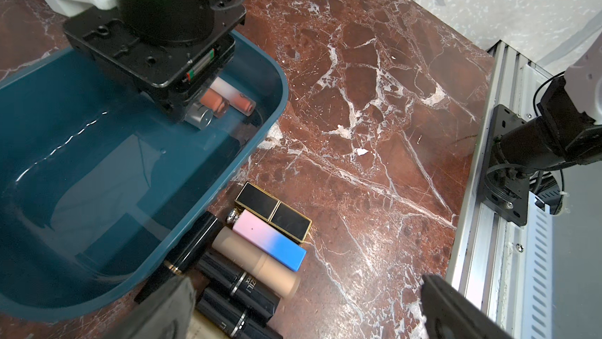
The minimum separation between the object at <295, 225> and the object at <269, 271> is 0.02 m.
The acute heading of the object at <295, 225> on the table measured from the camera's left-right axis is 28 degrees.
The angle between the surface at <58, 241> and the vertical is 89 degrees.
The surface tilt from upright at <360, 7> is 90 degrees.
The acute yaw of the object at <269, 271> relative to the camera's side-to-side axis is 30 degrees.
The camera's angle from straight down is 26 degrees.
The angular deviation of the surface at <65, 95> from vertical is 5 degrees.
